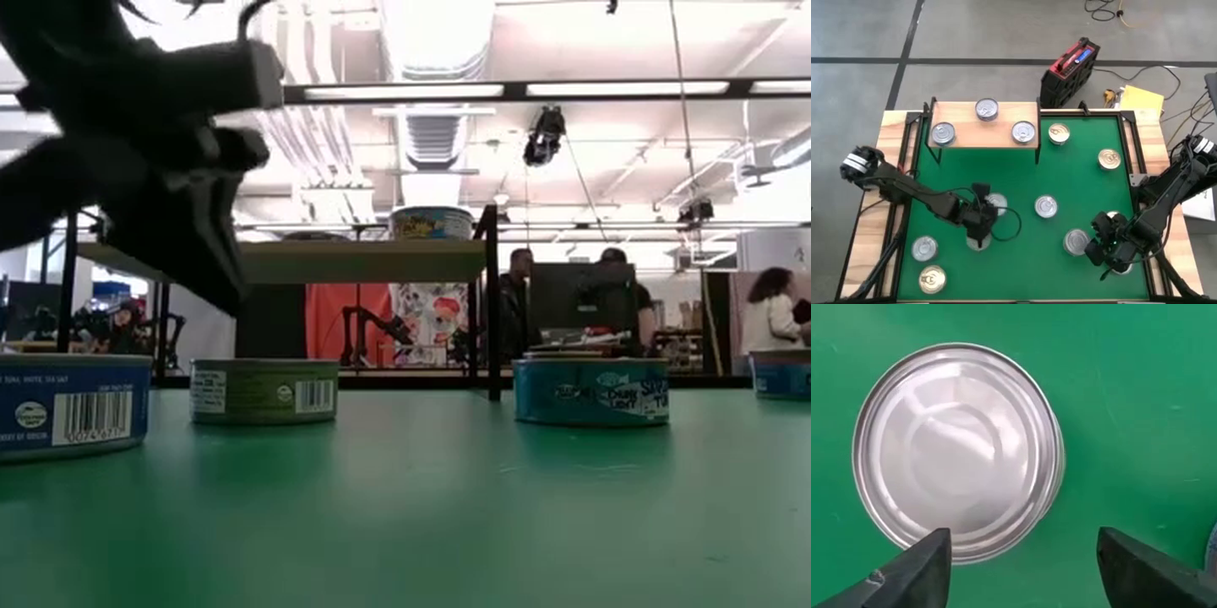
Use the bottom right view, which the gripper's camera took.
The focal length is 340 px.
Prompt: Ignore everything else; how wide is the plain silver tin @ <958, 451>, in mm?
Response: 84

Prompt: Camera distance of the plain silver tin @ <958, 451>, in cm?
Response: 12.7

